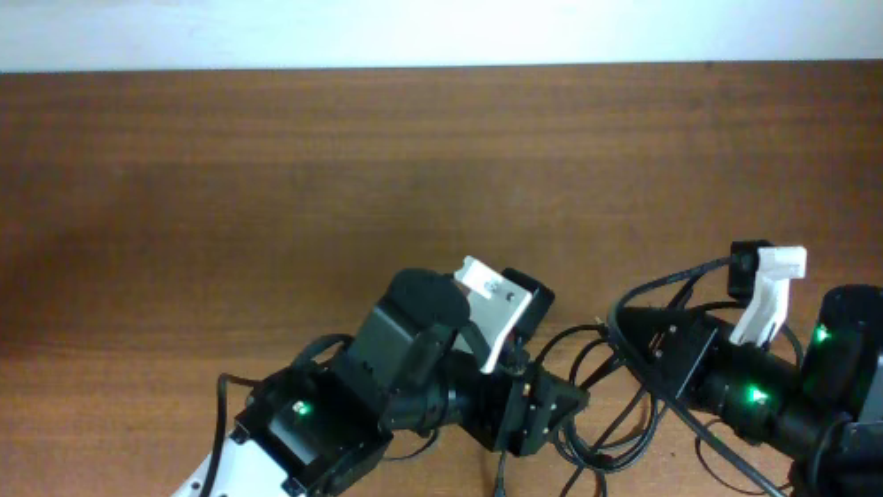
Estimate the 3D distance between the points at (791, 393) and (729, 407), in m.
0.04
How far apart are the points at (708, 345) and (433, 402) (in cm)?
19.2
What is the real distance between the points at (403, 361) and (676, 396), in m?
0.19
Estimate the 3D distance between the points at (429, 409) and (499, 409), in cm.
5.5
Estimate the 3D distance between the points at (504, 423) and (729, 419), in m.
0.16
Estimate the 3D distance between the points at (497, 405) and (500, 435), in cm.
2.2
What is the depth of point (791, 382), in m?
0.53
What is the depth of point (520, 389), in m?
0.59
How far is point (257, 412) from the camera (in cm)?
50.2
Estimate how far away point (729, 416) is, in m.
0.56
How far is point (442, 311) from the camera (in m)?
0.52
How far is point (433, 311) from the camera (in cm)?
51.5
